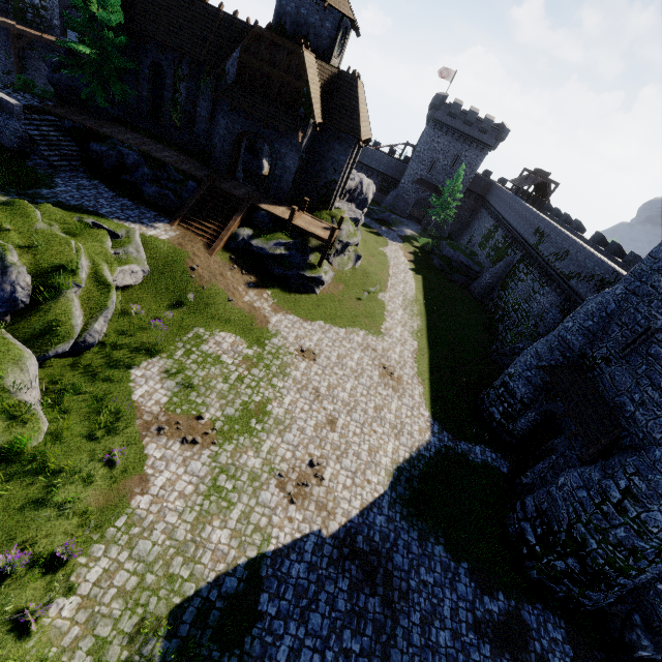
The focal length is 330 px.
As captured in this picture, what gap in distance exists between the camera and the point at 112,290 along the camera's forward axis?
14.5m

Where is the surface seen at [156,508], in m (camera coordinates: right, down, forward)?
(-5.55, 5.65, 10.54)

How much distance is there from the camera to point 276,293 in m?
22.3

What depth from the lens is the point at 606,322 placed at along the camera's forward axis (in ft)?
55.7

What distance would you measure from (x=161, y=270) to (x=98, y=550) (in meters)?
13.3

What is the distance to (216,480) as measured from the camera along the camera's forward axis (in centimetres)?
1189

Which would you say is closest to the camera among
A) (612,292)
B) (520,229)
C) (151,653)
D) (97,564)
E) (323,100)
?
(151,653)

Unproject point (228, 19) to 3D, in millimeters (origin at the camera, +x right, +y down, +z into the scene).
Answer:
(-7229, -21906, 23250)

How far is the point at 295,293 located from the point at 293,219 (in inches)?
197

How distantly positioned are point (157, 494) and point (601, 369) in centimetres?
1979

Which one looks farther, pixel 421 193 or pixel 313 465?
pixel 421 193

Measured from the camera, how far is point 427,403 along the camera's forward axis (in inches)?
787

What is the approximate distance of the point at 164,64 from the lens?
79.8ft

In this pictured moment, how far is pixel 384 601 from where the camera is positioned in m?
11.1

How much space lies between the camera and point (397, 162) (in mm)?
55750

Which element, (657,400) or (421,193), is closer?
(657,400)

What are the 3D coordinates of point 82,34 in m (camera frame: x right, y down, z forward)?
(-16.62, -19.79, 22.11)

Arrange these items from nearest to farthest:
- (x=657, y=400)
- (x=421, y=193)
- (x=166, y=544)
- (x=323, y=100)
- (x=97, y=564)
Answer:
(x=97, y=564) → (x=166, y=544) → (x=657, y=400) → (x=323, y=100) → (x=421, y=193)

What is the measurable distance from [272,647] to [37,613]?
580 cm

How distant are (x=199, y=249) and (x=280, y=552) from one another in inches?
649

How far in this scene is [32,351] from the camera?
1206 cm

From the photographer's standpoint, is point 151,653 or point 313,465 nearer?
point 151,653

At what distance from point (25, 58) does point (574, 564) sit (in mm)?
57184
